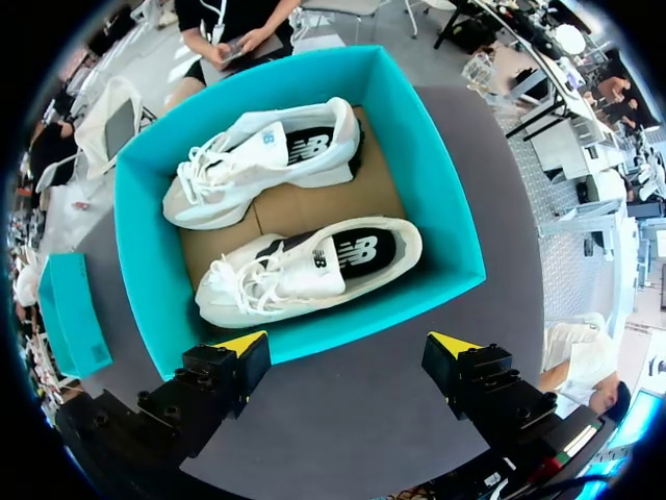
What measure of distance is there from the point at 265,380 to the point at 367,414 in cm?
19.0

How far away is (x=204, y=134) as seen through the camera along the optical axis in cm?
22.4

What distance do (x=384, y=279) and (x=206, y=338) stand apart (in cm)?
28.1

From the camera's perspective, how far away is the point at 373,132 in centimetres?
30.5

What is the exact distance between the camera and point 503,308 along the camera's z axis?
34.4 centimetres

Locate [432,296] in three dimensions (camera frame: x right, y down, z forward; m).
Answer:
(0.077, 0.037, 0.190)

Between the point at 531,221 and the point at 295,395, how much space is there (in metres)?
0.584

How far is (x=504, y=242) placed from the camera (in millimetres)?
341

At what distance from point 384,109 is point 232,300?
0.997 ft

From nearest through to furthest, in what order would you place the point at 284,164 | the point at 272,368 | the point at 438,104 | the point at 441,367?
the point at 441,367 → the point at 284,164 → the point at 272,368 → the point at 438,104

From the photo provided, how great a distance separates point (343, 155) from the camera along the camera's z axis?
0.230 metres

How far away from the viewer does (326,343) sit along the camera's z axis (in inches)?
6.77

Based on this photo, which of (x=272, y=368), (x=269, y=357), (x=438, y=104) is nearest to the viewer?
(x=269, y=357)

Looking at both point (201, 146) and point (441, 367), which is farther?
point (201, 146)

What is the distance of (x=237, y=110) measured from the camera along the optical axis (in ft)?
0.700

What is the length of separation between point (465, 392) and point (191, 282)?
0.364m

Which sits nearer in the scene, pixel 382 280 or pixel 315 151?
pixel 382 280

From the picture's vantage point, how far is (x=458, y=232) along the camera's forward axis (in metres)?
0.205

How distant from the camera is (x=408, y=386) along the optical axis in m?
0.327

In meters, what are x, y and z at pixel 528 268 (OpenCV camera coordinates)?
(0.384, 0.025, 0.351)

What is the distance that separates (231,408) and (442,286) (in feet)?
0.660

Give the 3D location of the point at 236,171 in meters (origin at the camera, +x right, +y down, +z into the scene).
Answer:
(-0.110, -0.084, 0.186)

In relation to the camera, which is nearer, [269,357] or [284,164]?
[269,357]
